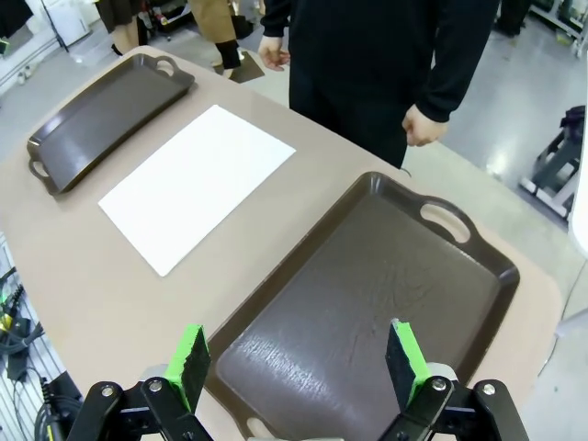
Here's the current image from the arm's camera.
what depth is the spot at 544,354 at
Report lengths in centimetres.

That's 37 cm.

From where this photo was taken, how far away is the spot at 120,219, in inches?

The camera is 20 in from the spot at 120,219.

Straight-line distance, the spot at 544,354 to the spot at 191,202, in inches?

It's about 24 in.

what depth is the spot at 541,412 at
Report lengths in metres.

Roughly 1.02 m from the viewpoint.

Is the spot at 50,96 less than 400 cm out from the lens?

Yes.

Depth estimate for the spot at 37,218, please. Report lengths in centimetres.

53 cm from the camera.

